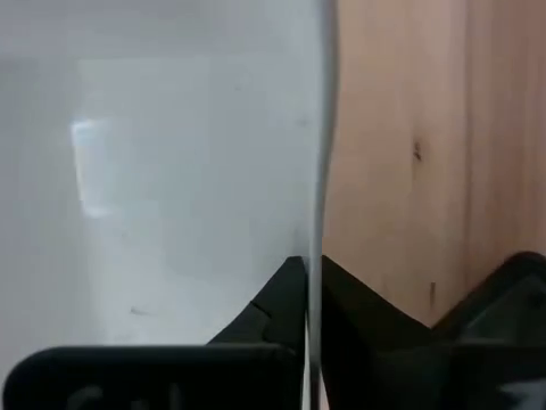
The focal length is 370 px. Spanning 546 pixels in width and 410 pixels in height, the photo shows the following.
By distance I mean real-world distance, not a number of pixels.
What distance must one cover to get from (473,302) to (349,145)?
4.37 inches

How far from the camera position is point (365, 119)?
0.723 feet

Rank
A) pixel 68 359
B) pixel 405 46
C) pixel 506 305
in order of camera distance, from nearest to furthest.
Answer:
pixel 68 359 → pixel 506 305 → pixel 405 46

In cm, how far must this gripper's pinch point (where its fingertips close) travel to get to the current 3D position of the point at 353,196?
12.9

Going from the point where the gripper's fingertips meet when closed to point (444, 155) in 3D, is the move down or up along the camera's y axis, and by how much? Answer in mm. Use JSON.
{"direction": "up", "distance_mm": 47}

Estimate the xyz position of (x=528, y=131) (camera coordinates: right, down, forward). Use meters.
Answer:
(0.122, -0.035, 0.176)

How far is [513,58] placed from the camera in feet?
0.580

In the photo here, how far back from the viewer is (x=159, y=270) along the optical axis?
0.193 metres

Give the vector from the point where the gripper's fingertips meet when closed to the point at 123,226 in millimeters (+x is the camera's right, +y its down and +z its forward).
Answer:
(-89, -9, 85)

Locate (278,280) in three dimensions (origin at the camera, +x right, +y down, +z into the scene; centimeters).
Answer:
(0.1, 1.8, 8.7)

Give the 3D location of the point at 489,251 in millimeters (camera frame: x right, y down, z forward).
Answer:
(112, 24, 189)

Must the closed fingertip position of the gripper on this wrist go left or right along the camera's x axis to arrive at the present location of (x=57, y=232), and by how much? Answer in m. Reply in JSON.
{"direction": "left", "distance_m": 0.127}

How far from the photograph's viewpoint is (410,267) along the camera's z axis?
0.213 meters

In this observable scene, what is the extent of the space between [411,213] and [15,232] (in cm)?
22.0

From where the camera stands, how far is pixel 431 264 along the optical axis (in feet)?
0.675

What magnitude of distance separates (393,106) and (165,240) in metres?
0.147

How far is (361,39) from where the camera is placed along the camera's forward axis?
0.218 m

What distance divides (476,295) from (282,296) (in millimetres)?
157

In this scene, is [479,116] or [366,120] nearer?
[479,116]

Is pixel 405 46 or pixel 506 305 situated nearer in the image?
pixel 506 305

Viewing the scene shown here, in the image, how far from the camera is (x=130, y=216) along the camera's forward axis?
0.635ft

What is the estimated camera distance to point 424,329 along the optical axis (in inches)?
2.51

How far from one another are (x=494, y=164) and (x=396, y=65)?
0.246 feet

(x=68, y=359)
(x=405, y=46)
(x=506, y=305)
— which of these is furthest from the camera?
(x=405, y=46)

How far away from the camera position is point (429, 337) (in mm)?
61

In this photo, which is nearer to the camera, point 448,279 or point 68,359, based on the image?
point 68,359

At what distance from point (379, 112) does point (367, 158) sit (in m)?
0.028
